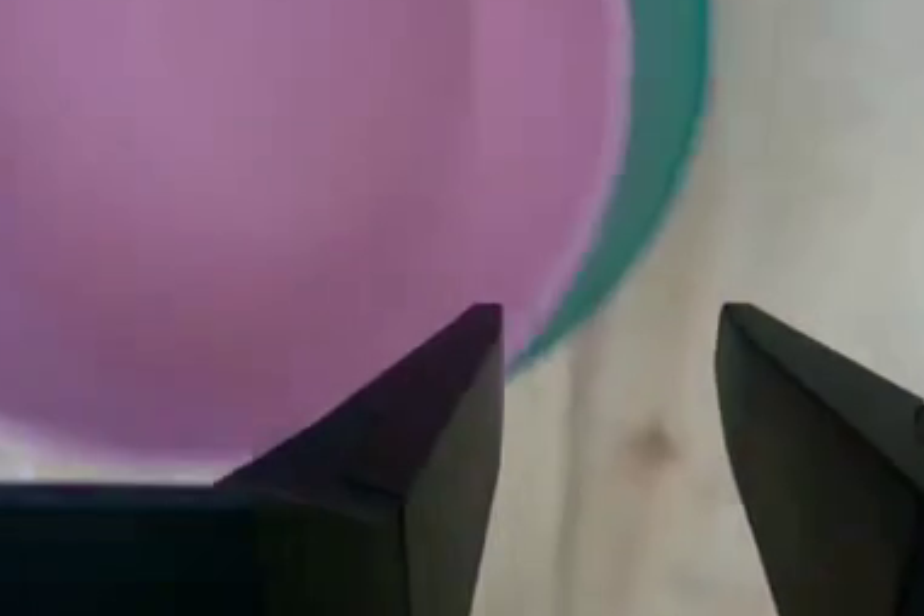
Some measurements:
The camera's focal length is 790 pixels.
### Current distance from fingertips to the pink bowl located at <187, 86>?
around 6.2 in

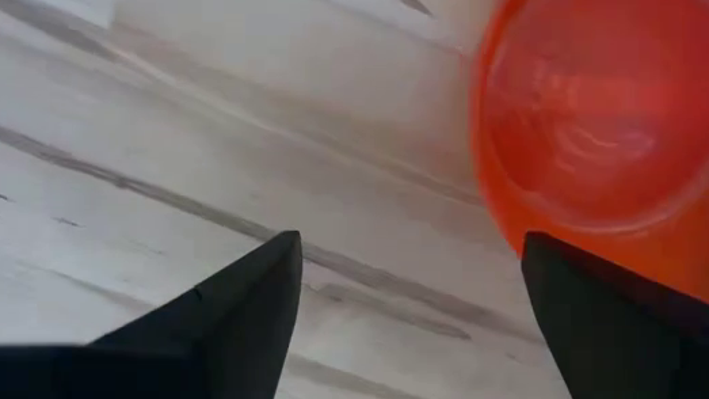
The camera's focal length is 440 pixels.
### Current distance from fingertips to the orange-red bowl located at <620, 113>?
around 3.5 in

